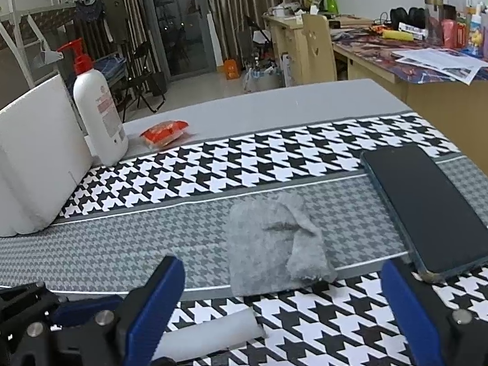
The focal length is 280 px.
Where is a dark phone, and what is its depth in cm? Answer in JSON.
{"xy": [445, 238], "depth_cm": 18.3}
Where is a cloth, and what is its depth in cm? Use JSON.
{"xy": [277, 252], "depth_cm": 19.1}
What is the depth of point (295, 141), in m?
0.342
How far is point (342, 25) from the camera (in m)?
1.510
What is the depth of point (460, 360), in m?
0.051
